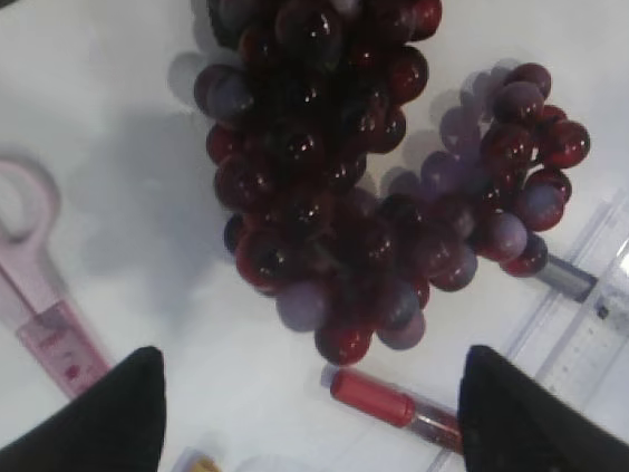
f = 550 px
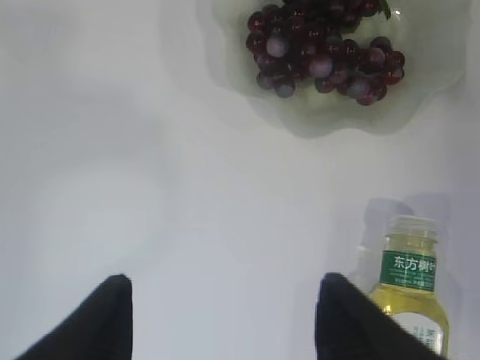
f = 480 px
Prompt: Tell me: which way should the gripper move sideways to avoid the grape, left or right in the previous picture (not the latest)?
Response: left

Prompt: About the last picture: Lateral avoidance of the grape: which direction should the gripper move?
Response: left

